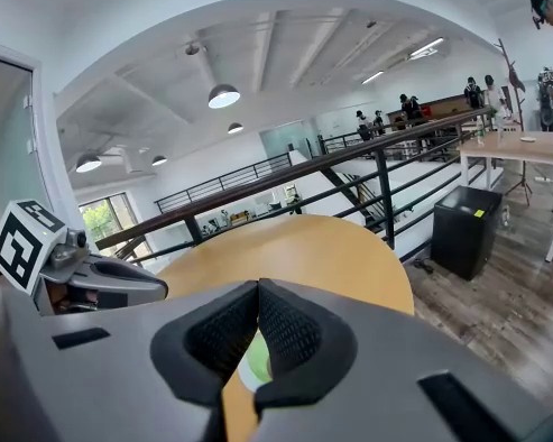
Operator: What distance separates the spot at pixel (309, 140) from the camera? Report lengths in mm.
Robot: about 6606 mm
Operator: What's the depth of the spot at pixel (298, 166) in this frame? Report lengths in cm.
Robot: about 100 cm
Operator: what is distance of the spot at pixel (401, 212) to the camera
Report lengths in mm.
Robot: about 1230 mm
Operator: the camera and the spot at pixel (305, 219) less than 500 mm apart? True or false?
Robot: false
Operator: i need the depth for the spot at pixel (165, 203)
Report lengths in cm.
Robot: about 644 cm
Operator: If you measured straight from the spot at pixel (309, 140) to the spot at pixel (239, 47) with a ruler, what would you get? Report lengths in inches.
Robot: about 180 in
